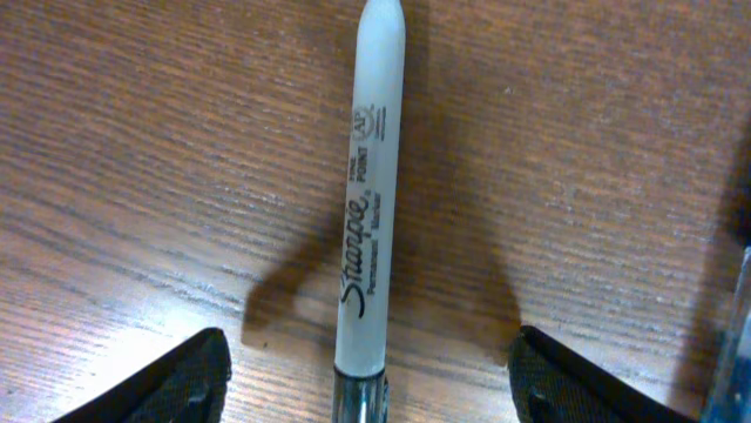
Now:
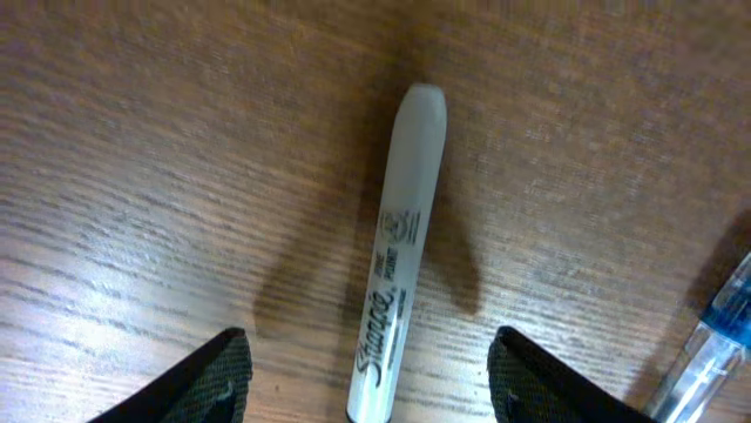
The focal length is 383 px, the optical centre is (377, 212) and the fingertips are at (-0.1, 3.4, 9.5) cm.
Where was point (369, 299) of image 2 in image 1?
[346, 212]
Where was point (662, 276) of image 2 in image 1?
[679, 193]
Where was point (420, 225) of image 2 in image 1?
[388, 119]
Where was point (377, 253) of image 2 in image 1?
[350, 159]
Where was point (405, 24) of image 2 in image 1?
out of view
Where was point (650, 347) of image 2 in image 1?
[692, 289]
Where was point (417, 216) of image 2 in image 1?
[383, 111]
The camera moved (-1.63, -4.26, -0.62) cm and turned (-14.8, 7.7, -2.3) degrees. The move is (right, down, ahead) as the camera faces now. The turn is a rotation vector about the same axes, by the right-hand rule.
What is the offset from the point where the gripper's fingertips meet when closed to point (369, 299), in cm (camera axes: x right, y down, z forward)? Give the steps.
Same point in image 1: (346, 212)
Lens distortion: small
Corrected for the turn = (346, 212) rotated by (14.8, -7.7, 2.3) degrees = (293, 107)
Shift in y = 107 − 299 = -192 px
Pixels from centre = 107 − 212 = -105 px
Depth = (focal length × move down − pixels from centre × move ahead) / shift = (383 × (-4.26) − (-105) × (-0.62)) / (-192) = (-1631.58 − 65.1) / (-192) = -1696.68 / (-192) = 8.8 cm
Right of the camera = (x − centre x) × depth / focal length = (369 − 377) × 8.8 / 383 = -0.2 cm
Down from the camera = (y − centre y) × depth / focal length = (299 − 212) × 8.8 / 383 = 2.0 cm
Offset = (right, down, depth) − fingertips = (-0.2, 2.0, 8.8) − (-0.1, 3.4, 9.5) = (-0.1, -1.4, -0.7) cm
Between the fingers? maybe
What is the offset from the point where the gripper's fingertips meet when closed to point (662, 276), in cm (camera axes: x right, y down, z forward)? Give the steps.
Same point in image 1: (679, 193)
Lens distortion: small
Corrected for the turn = (679, 193) rotated by (14.8, -7.7, 2.3) degrees = (616, 107)
Shift in y = 107 − 276 = -169 px
Pixels from centre = 107 − 212 = -105 px
Depth = (focal length × move down − pixels from centre × move ahead) / shift = (383 × (-4.26) − (-105) × (-0.62)) / (-169) = (-1631.58 − 65.1) / (-169) = -1696.68 / (-169) = 10.0 cm
Right of the camera = (x − centre x) × depth / focal length = (662 − 377) × 10.0 / 383 = 7.4 cm
Down from the camera = (y − centre y) × depth / focal length = (276 − 212) × 10.0 / 383 = 1.7 cm
Offset = (right, down, depth) − fingertips = (7.4, 1.7, 10.0) − (-0.1, 3.4, 9.5) = (7.5, -1.7, 0.5) cm
Between the fingers? no
